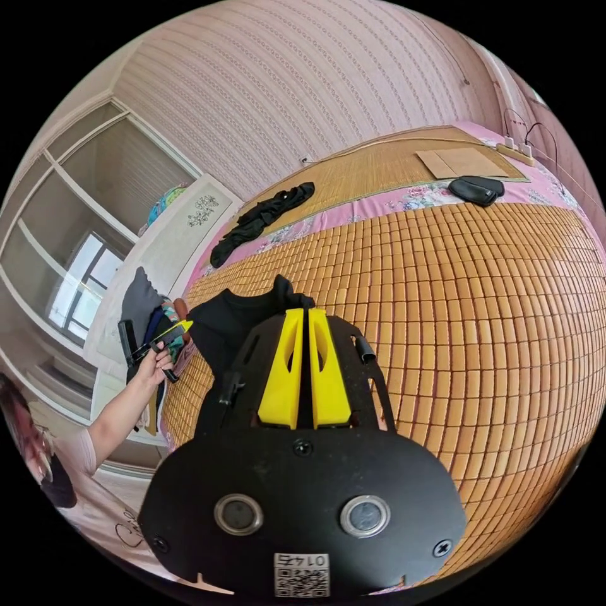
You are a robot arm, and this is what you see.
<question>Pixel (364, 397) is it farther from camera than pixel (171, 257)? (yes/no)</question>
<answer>no</answer>
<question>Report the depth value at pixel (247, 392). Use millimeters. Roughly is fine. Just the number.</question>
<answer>65</answer>
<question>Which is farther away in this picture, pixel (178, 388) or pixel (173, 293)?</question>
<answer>pixel (173, 293)</answer>
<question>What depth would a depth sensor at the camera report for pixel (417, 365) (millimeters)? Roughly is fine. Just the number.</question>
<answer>235</answer>
